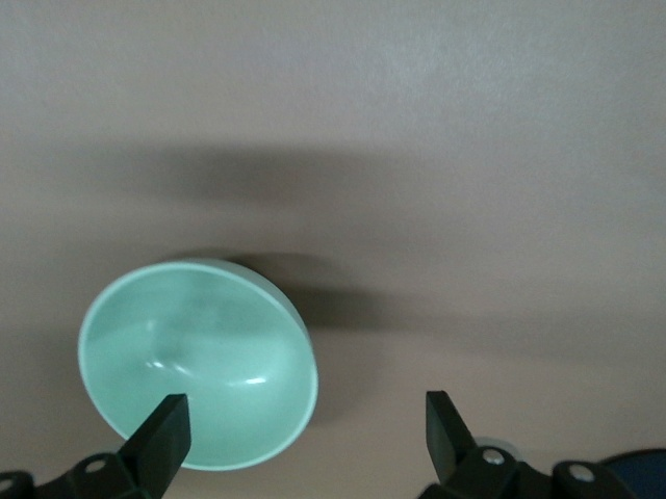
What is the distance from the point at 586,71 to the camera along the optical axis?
0.22 metres

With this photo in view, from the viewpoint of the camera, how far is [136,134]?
0.24 m

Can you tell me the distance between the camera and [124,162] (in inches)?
9.62

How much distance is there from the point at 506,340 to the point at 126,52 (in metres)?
0.29

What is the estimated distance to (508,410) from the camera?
0.931 ft

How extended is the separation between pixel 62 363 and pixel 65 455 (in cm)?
8.7

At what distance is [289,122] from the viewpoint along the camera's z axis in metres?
0.23

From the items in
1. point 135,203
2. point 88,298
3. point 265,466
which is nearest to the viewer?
point 135,203

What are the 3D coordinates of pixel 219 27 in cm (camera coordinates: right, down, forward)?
(-6.4, -12.3, 21.9)

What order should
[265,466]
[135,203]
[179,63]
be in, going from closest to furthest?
[179,63], [135,203], [265,466]

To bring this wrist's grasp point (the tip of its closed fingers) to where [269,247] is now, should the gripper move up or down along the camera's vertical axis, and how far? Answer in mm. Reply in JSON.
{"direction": "up", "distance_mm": 62}

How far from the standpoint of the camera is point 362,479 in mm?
310

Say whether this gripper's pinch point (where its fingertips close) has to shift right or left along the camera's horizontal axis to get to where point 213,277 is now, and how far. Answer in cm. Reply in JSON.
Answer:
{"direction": "left", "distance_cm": 6.8}

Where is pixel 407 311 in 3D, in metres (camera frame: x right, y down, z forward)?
(0.047, 0.040, 0.264)

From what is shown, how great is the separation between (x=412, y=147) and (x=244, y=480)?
0.28 metres

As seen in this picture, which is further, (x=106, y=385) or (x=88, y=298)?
(x=88, y=298)

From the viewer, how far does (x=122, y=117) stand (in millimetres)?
236

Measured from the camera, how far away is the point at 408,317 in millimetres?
266

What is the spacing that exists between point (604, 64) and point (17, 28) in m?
0.32

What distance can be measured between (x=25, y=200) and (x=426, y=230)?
0.836 feet

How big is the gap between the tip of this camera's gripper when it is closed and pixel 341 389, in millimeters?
129

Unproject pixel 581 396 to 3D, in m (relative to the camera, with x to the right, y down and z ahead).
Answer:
(0.171, 0.101, 0.277)

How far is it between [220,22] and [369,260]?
0.16m

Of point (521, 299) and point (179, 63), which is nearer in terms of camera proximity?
point (179, 63)

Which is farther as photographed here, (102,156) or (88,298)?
(88,298)

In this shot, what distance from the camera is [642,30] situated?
209mm

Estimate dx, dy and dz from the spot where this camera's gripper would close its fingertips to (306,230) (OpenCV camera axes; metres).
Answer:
(-0.007, -0.073, 0.088)
